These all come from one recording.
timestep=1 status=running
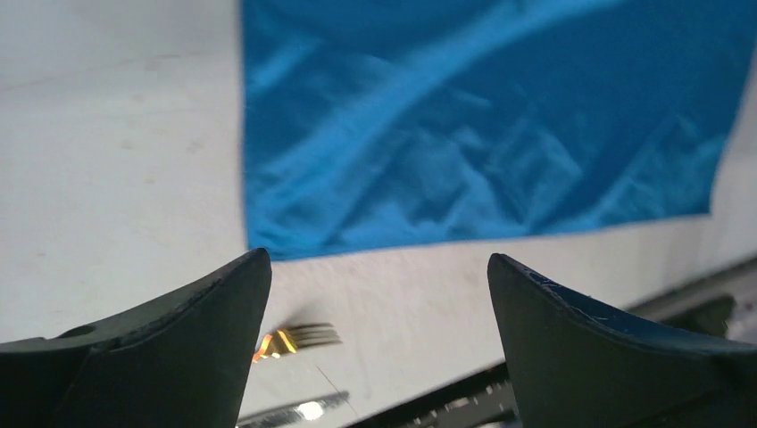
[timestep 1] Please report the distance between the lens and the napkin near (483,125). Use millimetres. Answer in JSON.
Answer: {"result_mm": 293}
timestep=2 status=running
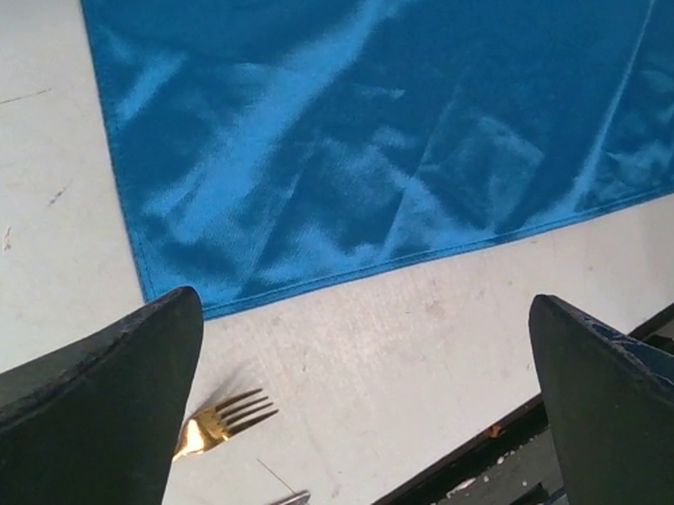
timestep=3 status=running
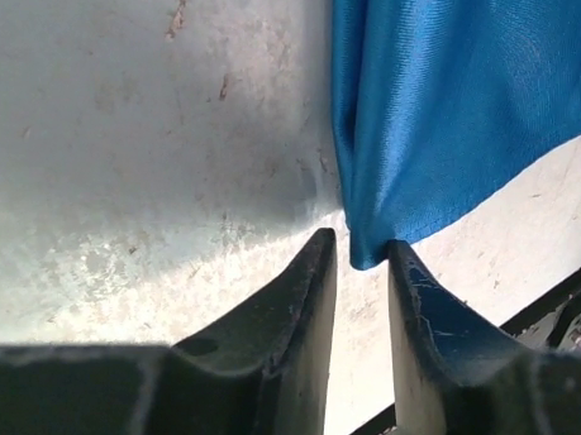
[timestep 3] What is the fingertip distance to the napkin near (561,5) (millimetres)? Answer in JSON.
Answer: {"result_mm": 94}
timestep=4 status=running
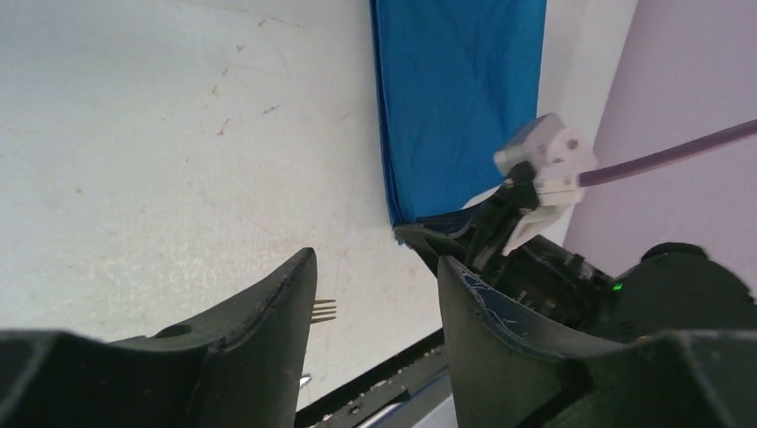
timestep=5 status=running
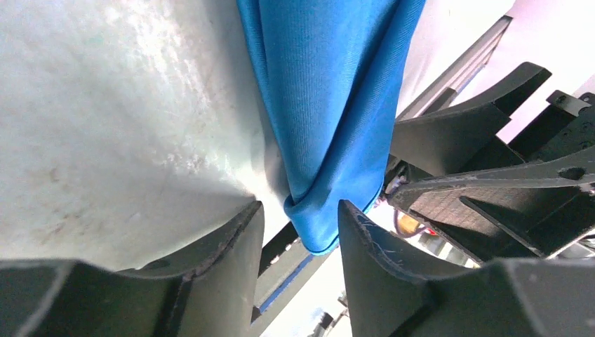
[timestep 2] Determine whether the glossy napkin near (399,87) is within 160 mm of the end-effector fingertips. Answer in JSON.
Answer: {"result": false}
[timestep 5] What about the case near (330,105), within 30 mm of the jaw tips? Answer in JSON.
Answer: {"result": false}
